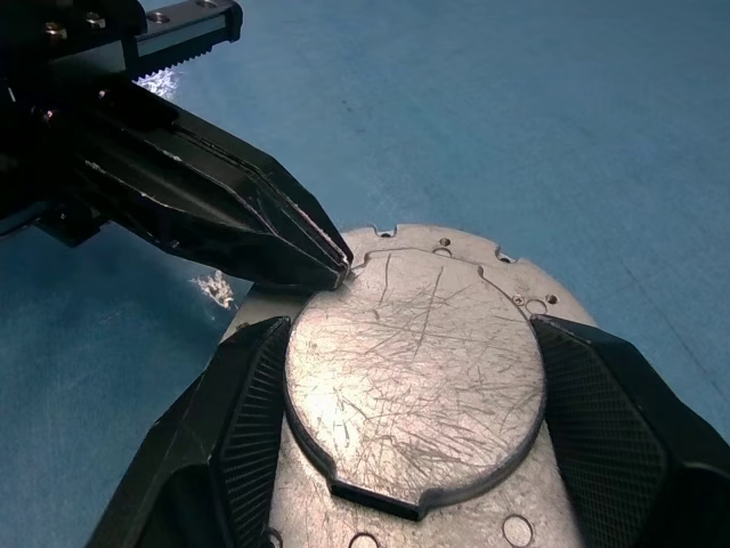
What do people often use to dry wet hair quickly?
A hair dryer
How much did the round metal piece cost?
I can't tell its price from the photo.
Report the depth value at pixel (90, 31). Measure in centimeters.
9.4cm
What is the distance between the camera and the lid at pixel (418, 377)? Measure in centimeters.
8.9cm
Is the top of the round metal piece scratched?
Yes, it's scratched.
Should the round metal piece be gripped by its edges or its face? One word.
Edges
